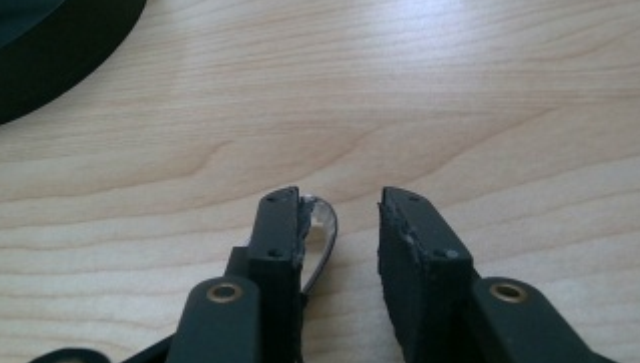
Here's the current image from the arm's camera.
1. Length of the straight line joining point <354, 69> and point <37, 111> in centimetres?
13.9 centimeters
2. What distance separates point <404, 51> from point <368, 309> in centimetres?
10.0 centimeters
3. is the camera less than 7 centimeters away from point <600, 133>
Answer yes or no.
no
4. Quick one: depth of point <37, 111> in centimetres?
18.8 centimeters
5. Estimate the true distance between point <600, 133> and point <536, 99>. I need it in centimetres.
2.2 centimeters
